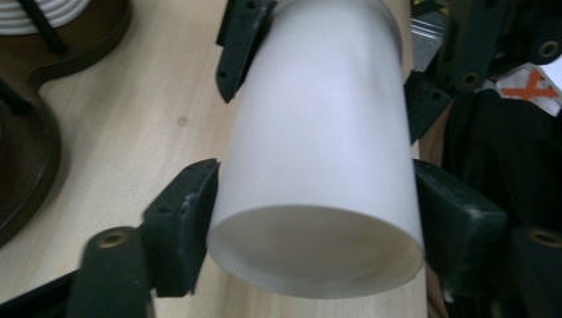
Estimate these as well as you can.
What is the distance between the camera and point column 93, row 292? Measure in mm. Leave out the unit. 47
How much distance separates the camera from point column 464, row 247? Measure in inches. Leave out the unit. 2.5
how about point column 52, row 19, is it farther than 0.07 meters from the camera Yep.
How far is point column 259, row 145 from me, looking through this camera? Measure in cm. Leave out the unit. 6.5
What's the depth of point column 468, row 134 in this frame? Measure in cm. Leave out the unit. 26.5
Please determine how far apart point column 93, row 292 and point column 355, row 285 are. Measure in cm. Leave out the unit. 6.2
